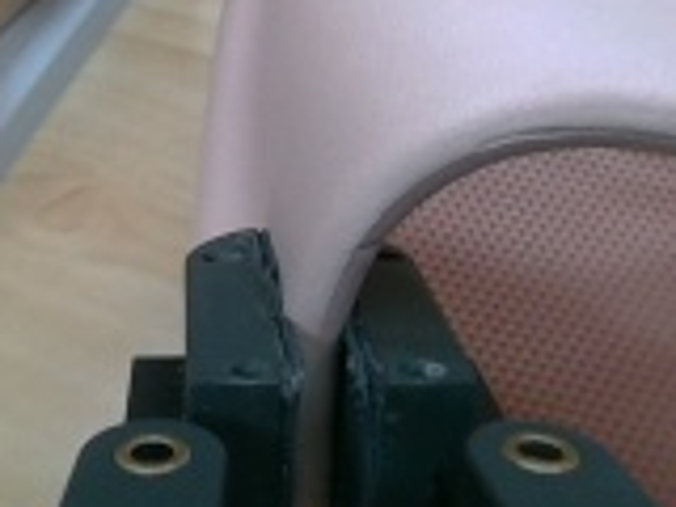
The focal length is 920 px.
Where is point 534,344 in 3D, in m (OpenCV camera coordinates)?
(0.029, 0.014, 0.143)

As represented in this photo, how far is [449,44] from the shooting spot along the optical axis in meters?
0.092

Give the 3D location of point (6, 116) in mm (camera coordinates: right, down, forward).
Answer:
(-83, -34, 221)

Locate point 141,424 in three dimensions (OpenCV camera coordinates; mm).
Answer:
(-16, 14, 73)

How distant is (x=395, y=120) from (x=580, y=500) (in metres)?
0.038

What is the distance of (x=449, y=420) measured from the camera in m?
0.077

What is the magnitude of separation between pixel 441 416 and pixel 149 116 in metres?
0.174

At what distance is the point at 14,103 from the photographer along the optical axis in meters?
0.223

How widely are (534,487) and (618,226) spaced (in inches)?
3.65

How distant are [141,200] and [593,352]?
0.388 feet

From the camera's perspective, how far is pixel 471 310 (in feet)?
0.478

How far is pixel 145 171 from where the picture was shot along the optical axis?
224 mm

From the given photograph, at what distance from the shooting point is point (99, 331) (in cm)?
20.1

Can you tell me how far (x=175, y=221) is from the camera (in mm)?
216

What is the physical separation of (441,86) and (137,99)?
0.164 meters

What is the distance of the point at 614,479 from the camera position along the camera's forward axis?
71 mm

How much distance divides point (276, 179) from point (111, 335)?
0.359ft

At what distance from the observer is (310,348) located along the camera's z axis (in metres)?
0.088
